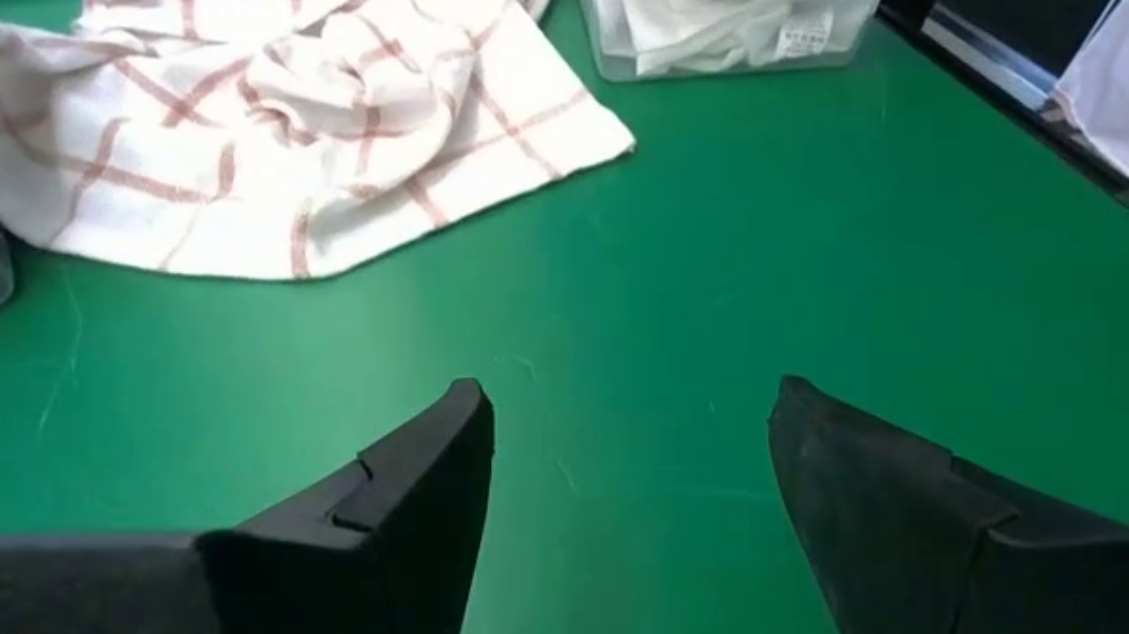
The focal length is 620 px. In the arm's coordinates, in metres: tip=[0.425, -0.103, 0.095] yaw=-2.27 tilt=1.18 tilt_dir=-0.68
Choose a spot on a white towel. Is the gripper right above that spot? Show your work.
White towel: at (287, 107)
Going straight down, the gripper lands at: (622, 594)
Offset right in the image ≈ -0.145 m
Offset up in the image ≈ 0.203 m
Image right, in the arm's axes = (cos(yaw), sin(yaw)) = (cos(-2.27), sin(-2.27)) = (-0.644, -0.765)
Image up, in the arm's axes = (-sin(yaw), cos(yaw)) = (0.765, -0.644)
Move = offset right × image right + offset up × image up = -0.145 × (-0.644, -0.765) + 0.203 × (0.765, -0.644) = (0.249, -0.020) m
New position = tip + move = (0.425, -0.103) + (0.249, -0.020) = (0.674, -0.123) m
Length of the move = √(0.249² + (-0.020)²) = 0.250 m
Lined up (within 0.02 m)? 0.250 ≥ 0.02, so no
